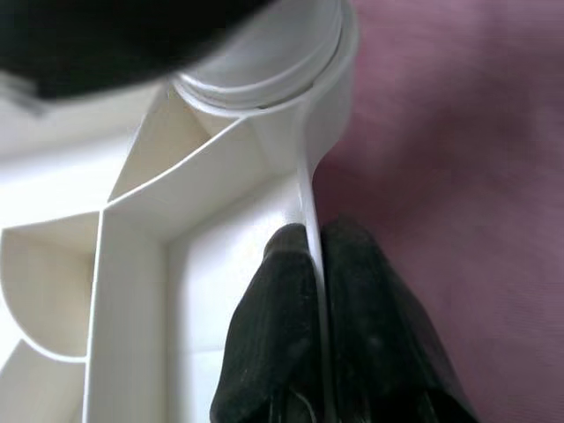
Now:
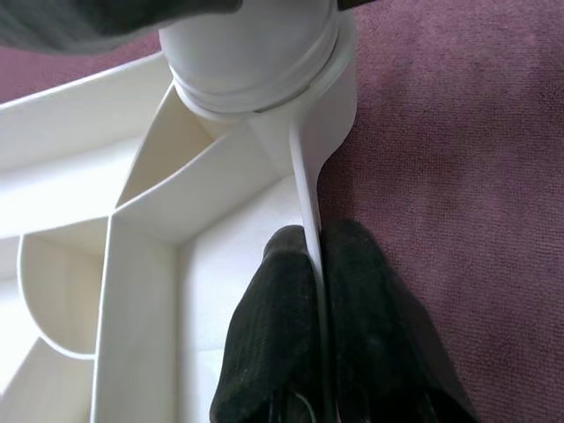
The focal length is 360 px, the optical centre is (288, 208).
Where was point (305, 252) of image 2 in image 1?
on the gripper
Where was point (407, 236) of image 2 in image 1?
hidden
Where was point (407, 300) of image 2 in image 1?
on the gripper
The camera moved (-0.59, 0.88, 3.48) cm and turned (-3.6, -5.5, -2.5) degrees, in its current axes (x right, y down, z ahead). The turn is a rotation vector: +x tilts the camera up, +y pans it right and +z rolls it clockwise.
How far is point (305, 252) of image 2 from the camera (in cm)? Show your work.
In image 1: it moves with the camera, so can't triangulate
Depth ≈ 7.3 cm
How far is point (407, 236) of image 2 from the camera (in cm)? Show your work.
In image 1: hidden, so can't triangulate
Depth ≈ 12.2 cm
